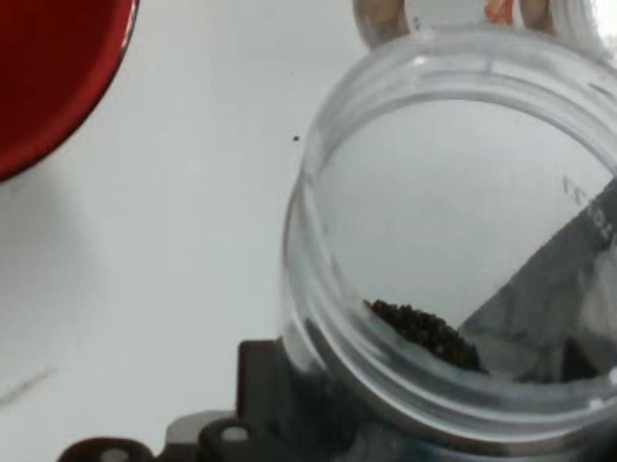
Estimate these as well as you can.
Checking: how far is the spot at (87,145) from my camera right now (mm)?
Somewhere near 386 mm.
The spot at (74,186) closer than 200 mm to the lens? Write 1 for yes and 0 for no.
0
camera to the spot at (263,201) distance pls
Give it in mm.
Looks like 453 mm.
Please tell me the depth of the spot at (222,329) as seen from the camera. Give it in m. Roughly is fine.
Roughly 0.44 m from the viewpoint.
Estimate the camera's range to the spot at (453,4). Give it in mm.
Around 440 mm.
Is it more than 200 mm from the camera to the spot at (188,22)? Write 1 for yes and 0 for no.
1
